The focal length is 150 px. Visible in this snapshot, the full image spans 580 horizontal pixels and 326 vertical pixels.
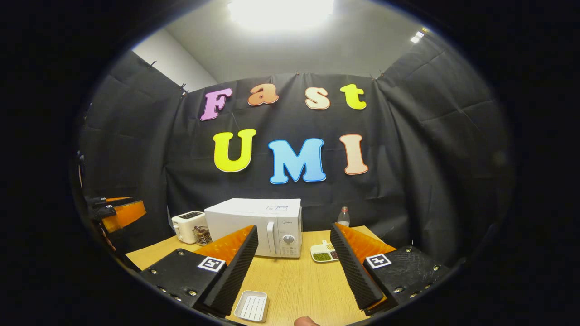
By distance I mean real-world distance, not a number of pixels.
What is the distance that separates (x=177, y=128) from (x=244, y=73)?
1.746 metres

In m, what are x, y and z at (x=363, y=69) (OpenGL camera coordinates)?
(0.730, 1.114, -1.035)

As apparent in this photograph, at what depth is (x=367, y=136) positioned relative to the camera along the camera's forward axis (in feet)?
2.933

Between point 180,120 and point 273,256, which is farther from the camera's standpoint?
point 180,120

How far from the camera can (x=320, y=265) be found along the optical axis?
0.429 m

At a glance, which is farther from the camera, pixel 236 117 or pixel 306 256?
pixel 236 117

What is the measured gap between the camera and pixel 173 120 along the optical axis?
961 millimetres

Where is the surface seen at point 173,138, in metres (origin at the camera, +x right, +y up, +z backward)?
(-1.041, 0.272, -0.945)

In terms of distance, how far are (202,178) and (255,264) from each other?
0.760 metres

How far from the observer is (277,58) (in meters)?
1.727

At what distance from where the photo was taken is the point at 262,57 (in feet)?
5.382

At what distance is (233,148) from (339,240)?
3.087ft

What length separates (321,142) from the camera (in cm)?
91.2

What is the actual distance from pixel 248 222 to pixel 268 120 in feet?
2.448

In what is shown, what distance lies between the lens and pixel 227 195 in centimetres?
88.6

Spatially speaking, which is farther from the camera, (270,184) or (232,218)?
(270,184)

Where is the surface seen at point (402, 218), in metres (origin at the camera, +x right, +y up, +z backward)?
(0.755, -0.403, -0.714)

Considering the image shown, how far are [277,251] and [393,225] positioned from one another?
2.594ft

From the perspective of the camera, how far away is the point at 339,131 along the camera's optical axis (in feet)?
3.006

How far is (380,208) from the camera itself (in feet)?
2.653

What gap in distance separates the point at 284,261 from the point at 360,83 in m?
1.479
